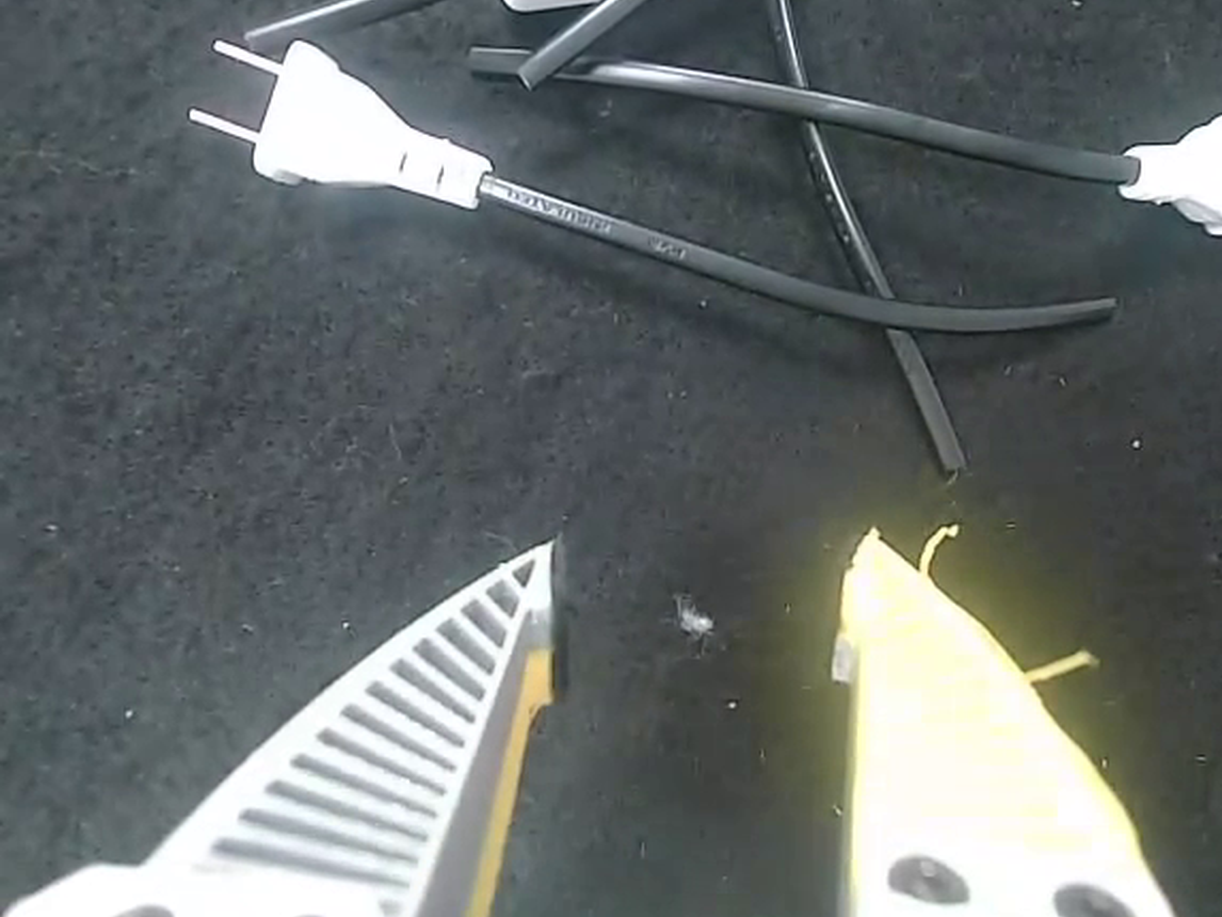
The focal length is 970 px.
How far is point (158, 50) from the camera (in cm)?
18.4
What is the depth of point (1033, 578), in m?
0.183
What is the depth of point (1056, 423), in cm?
19.0
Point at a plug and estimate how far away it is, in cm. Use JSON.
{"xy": [342, 135], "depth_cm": 17.2}
